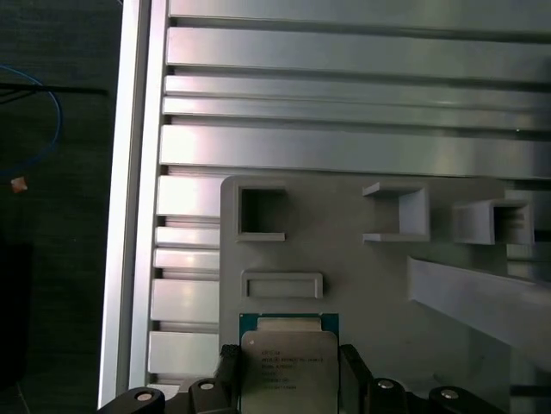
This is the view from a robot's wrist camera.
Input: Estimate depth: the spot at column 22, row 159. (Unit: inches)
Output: 44 in or so.
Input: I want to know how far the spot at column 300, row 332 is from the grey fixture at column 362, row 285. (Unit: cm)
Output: approx 12 cm
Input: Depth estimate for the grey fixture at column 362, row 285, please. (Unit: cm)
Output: Looks like 25 cm.
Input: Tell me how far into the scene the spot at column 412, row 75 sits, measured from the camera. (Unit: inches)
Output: 11 in or so.
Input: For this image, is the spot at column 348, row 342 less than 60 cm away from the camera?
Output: Yes
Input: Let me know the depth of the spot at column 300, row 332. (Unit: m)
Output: 0.14 m.
